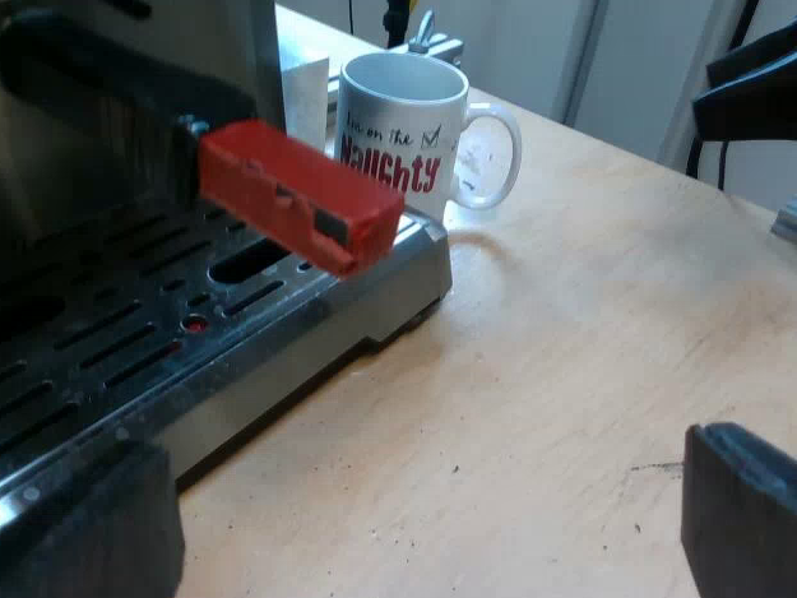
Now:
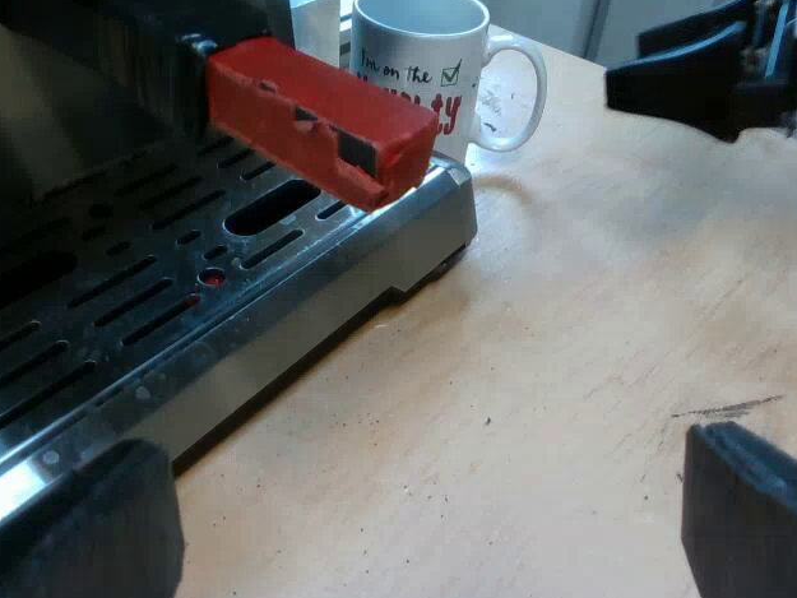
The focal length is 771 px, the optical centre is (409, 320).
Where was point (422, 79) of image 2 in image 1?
[404, 141]
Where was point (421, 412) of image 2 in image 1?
[391, 459]
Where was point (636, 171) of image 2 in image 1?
[607, 232]
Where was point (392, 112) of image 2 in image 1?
[363, 192]
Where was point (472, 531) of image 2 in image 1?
[436, 576]
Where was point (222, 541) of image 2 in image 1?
[193, 581]
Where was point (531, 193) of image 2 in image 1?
[505, 249]
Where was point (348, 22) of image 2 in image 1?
[336, 83]
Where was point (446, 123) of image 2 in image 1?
[426, 182]
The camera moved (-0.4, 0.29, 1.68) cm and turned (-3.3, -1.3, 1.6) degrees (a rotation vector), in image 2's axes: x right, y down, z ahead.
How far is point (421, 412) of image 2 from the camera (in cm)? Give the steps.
Match in image 1: (391, 459)
Lens distortion: small
Without the rotation = (391, 459) rotated by (3.3, 1.3, -1.6) degrees = (412, 414)
Parallax in x = 412 - 421 = -9 px, too small to triangulate
Depth: about 35.2 cm
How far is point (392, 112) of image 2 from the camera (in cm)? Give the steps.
Match in image 1: (363, 192)
Lens distortion: small
Without the rotation = (363, 192) rotated by (3.3, 1.3, -1.6) degrees = (376, 147)
Parallax in y = 147 - 112 = 35 px
Pixels from centre = 147 - 320 = -173 px
Depth = (focal length * move down - pixels from centre * move ahead) / parallax = (771 * 0.29 - (-173) * 1.68) / 35 = (223.59 - (-290.64)) / 35 = 514.23 / 35 = 14.7 cm
